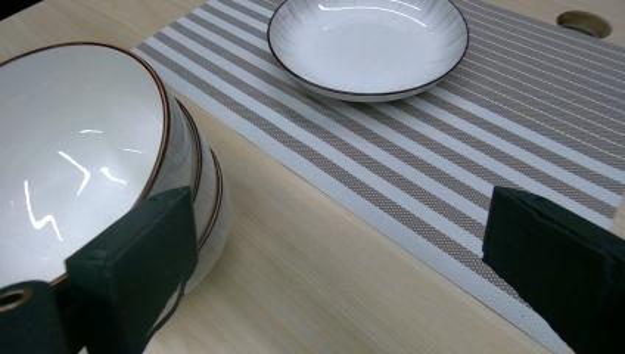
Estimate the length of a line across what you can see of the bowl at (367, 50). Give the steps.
Real span ~ 16.7 cm
Edges: (271, 50), (465, 50)
Span in the image = 465 - 271 = 194 px
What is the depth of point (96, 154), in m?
0.167
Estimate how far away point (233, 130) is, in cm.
27.8
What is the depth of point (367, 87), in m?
0.286
